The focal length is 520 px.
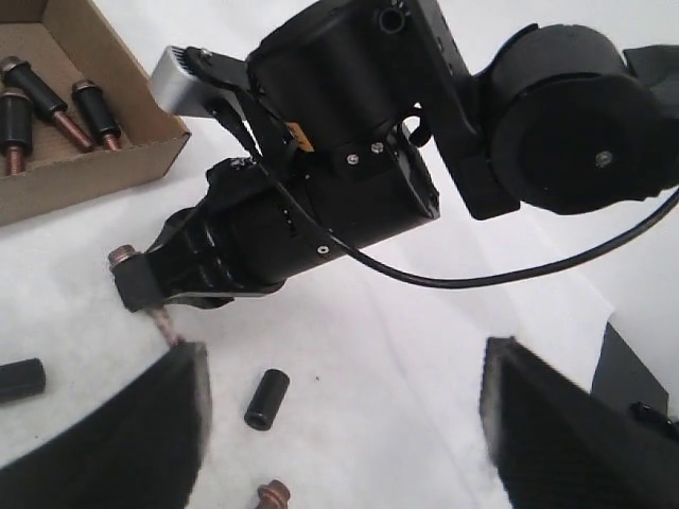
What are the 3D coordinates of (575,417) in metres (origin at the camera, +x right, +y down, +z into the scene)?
(0.037, 0.029, 0.083)

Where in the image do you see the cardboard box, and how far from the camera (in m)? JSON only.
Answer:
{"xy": [107, 159], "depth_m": 0.304}

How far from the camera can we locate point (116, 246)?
1.049 ft

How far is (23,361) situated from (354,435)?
197 millimetres

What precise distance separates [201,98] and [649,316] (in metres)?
0.672

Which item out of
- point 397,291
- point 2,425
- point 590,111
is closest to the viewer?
point 590,111

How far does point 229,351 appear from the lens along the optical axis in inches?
12.73

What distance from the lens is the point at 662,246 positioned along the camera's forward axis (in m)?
0.636

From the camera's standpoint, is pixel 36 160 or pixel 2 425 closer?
pixel 2 425

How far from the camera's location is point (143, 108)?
359 mm

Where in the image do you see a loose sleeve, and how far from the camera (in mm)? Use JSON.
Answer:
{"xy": [266, 399], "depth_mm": 306}

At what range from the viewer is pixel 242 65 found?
0.225 m

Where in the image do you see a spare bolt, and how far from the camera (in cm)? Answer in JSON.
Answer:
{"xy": [273, 493], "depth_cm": 28.4}

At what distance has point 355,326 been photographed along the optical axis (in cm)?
39.4

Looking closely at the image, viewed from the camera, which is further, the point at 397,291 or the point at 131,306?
the point at 397,291

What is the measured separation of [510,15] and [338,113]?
1.690ft

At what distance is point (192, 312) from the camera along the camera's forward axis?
1.064 feet

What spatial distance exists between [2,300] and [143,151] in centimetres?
11.3

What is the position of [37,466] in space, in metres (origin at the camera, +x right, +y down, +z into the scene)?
(-0.040, 0.031, 0.070)

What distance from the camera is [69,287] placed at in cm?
29.1
